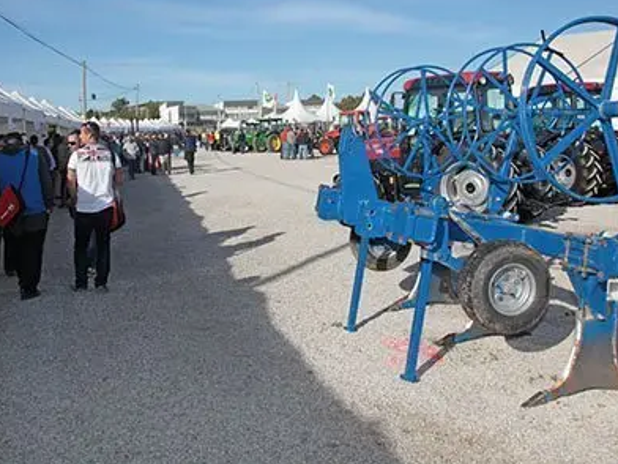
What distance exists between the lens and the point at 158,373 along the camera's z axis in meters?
4.67

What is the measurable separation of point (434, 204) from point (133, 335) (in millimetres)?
2583

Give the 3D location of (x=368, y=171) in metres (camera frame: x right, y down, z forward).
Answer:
(0.40, -0.41, 4.81)

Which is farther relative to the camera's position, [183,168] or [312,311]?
[183,168]

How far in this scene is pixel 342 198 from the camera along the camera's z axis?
4932 millimetres

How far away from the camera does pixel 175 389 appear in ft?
14.4

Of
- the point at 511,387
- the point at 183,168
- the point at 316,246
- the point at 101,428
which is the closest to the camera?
the point at 101,428

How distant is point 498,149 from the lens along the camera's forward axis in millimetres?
9512

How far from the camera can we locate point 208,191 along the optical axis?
59.3 ft

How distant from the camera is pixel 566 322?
5910mm

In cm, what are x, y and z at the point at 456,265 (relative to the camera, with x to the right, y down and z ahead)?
(93, 21, 456)

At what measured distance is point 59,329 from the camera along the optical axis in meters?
5.65

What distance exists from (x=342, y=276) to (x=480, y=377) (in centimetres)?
309

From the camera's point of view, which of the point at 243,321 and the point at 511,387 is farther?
the point at 243,321

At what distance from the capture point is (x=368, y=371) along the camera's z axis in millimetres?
4768

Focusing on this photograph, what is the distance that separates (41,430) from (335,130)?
1460 inches

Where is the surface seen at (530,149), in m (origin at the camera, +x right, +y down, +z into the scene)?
(1.33, -0.50, 4.37)

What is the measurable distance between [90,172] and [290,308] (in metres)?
2.30

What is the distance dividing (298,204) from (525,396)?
10487 mm

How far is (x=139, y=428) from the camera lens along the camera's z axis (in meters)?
3.82

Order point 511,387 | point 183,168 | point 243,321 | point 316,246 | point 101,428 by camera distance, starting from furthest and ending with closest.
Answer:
point 183,168
point 316,246
point 243,321
point 511,387
point 101,428

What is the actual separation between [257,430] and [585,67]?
91.9 ft

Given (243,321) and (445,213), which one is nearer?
(445,213)
